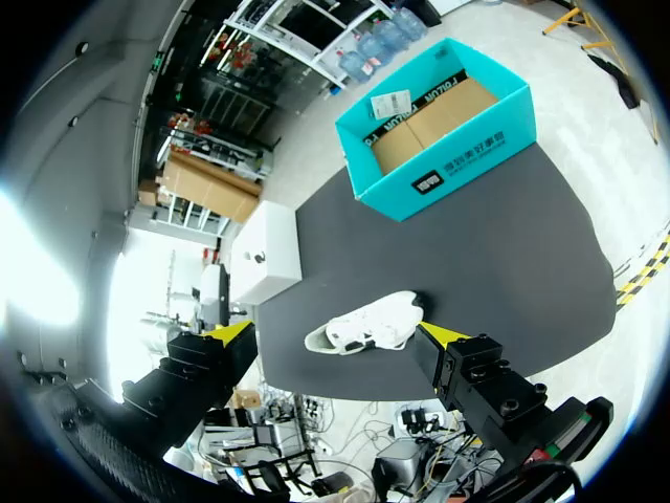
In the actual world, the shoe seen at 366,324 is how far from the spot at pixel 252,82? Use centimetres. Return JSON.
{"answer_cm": 406.3}
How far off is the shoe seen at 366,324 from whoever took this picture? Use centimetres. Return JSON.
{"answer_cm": 42.9}
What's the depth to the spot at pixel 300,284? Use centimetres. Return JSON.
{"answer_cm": 76.4}
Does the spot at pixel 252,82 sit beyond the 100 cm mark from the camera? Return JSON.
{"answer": true}
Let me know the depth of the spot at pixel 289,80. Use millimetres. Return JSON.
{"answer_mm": 2726}
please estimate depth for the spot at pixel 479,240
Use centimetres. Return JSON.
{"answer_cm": 36.6}
